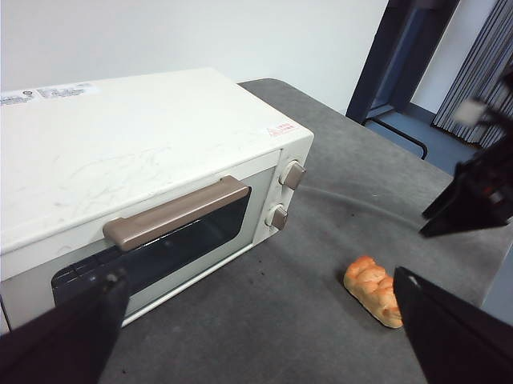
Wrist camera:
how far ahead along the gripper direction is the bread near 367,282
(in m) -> The bread near 367,282: 0.332 m.
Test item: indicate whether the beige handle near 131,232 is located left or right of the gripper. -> Left, that's it.
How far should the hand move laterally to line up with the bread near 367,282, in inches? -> 5.8 in right.
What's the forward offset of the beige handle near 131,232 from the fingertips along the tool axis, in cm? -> Estimated 14.4 cm.
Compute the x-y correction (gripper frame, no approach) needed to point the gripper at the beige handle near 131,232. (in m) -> Go 0.101 m left and 0.055 m down.
